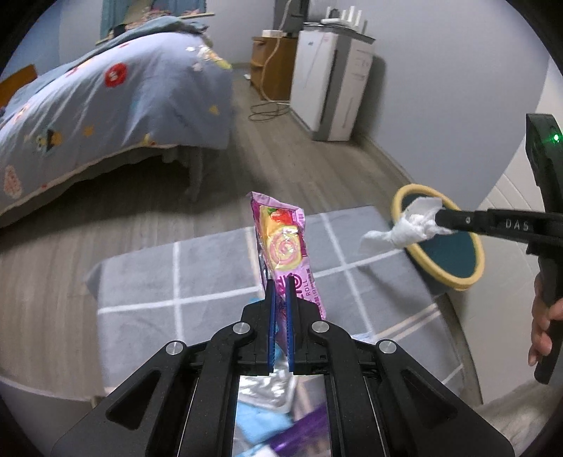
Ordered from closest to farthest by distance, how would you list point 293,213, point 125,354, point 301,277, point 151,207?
point 301,277 < point 293,213 < point 125,354 < point 151,207

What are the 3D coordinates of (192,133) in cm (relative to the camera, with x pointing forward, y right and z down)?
(51.8, -24.9, -27.5)

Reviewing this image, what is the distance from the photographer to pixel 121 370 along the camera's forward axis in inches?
7.04

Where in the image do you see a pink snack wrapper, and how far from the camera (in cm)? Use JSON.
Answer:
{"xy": [283, 243], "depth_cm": 14.4}

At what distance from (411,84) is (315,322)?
996mm

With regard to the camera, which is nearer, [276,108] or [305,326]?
[305,326]

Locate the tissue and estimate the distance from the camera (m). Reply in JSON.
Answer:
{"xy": [410, 225], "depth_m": 0.198}

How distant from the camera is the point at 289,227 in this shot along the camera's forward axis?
15.2cm

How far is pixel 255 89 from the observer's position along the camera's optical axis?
1.526m

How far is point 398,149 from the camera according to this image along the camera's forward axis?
0.823 metres

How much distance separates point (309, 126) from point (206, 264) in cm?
96.5

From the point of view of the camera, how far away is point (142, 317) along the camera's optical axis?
232 millimetres

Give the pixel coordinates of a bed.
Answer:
(106, 116)

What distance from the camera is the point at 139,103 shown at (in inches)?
16.19

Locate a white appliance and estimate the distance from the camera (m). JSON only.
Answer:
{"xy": [334, 88], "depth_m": 0.800}

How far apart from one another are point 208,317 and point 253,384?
0.342 ft

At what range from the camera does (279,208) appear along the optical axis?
0.526ft

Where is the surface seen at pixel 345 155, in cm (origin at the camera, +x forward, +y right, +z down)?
(96.8, 30.2, -37.1)

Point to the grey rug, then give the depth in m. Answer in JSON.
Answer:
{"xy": [197, 281], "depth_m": 0.279}

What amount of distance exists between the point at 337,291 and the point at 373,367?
0.780 feet

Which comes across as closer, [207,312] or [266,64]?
[207,312]

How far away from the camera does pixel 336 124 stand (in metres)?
0.967
